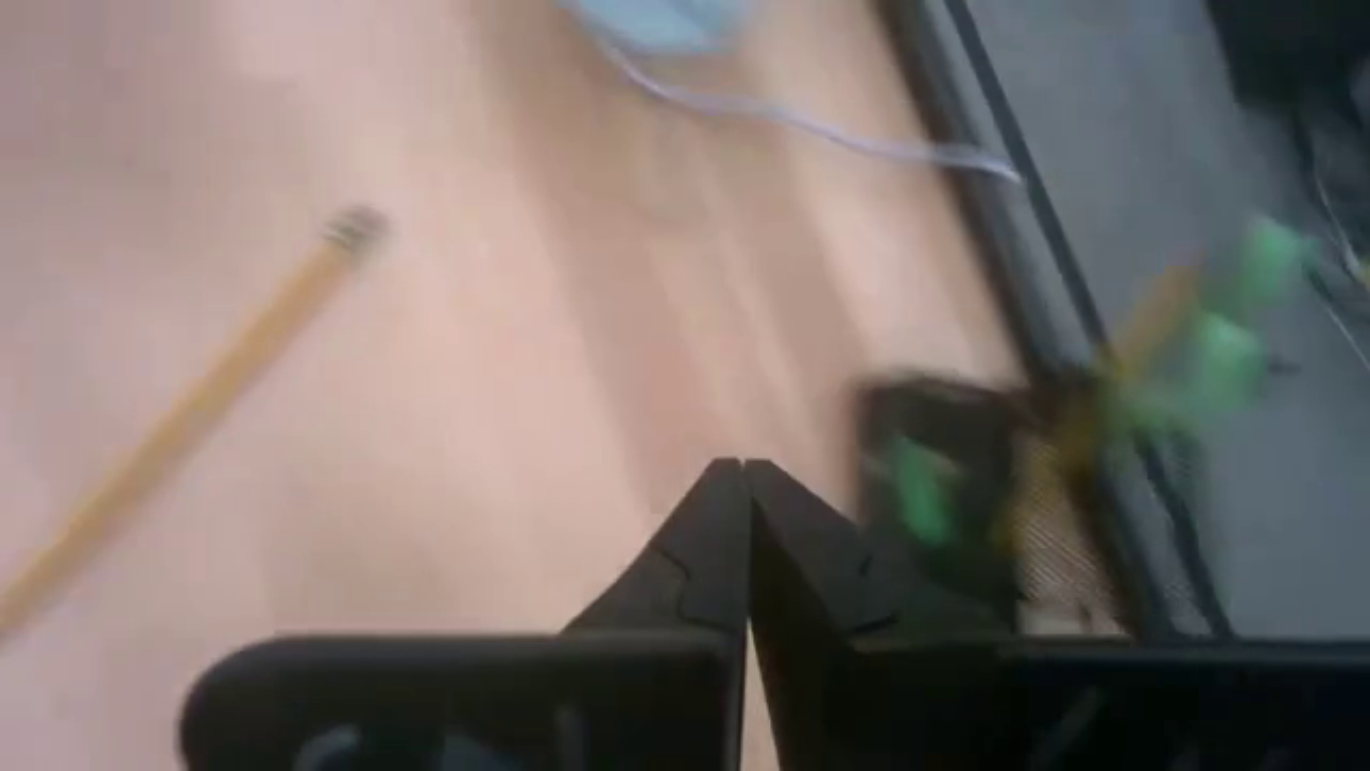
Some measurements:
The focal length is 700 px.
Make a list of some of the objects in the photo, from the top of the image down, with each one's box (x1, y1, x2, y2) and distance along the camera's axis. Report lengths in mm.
white cord: [593, 32, 1023, 184], 395 mm
yellow pencil: [0, 208, 383, 636], 271 mm
green plastic object: [888, 437, 955, 546], 341 mm

